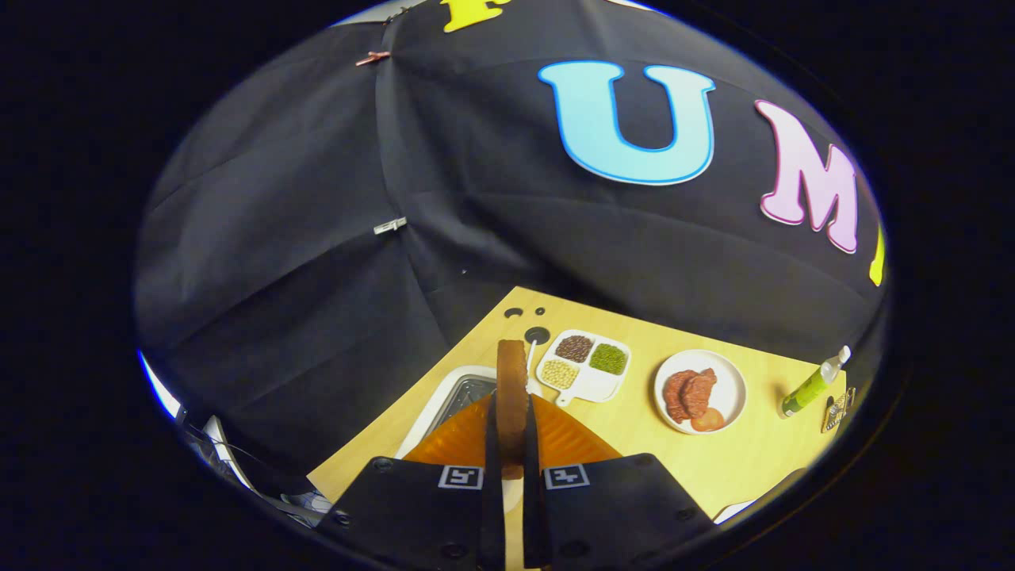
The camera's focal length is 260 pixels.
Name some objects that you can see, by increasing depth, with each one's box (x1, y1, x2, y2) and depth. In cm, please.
- brown cooked meat: [680, 368, 717, 419], 32.5 cm
- brown cooked meat: [663, 370, 699, 423], 36.2 cm
- white divided tray: [536, 329, 631, 407], 40.1 cm

